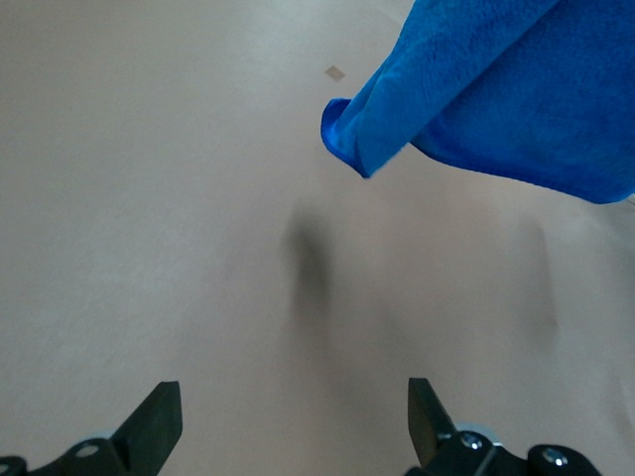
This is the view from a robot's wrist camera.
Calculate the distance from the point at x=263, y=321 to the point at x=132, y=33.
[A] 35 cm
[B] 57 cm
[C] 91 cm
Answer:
[A] 35 cm
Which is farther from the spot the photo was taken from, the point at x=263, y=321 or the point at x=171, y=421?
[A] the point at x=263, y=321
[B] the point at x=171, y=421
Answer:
[A] the point at x=263, y=321
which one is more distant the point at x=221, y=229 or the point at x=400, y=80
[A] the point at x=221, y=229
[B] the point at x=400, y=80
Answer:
[A] the point at x=221, y=229
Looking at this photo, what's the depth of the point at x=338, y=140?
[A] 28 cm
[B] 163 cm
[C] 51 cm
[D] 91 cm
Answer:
[A] 28 cm
